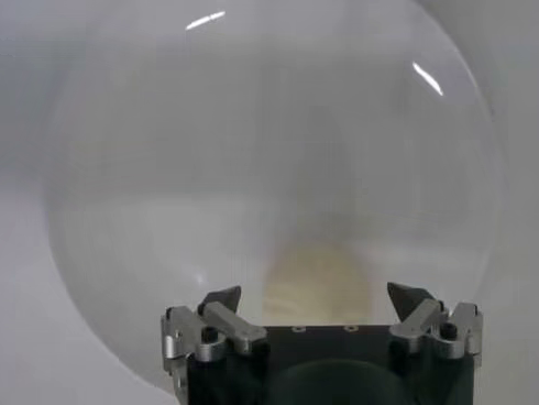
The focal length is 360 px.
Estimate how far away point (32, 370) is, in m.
0.249
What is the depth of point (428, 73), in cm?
26.5
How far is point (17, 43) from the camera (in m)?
0.233
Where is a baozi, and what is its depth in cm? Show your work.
Pixel: (317, 284)
Opposite edges: (265, 284), (369, 284)
Size in pixels = 369 - 265 = 104 px
Physical size ≈ 7.8 cm
Distance = focal length · physical size / size in pixels = 360 · 7.8 / 104 = 27.0 cm
